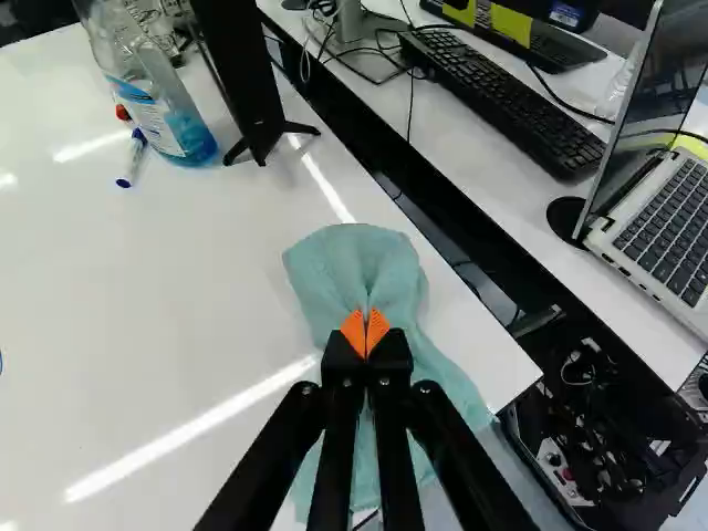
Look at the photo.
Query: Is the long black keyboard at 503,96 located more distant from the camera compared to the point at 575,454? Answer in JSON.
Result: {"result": false}
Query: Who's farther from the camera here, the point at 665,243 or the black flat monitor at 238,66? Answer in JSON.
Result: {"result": "point at 665,243"}
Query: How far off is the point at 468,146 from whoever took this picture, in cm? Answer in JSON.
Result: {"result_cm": 41.2}
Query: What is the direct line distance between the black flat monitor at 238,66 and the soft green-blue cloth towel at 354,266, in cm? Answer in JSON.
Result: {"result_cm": 22.8}
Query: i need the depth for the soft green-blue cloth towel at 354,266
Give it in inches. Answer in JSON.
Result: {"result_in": 8.7}
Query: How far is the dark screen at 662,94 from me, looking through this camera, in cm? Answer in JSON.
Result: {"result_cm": 24.4}
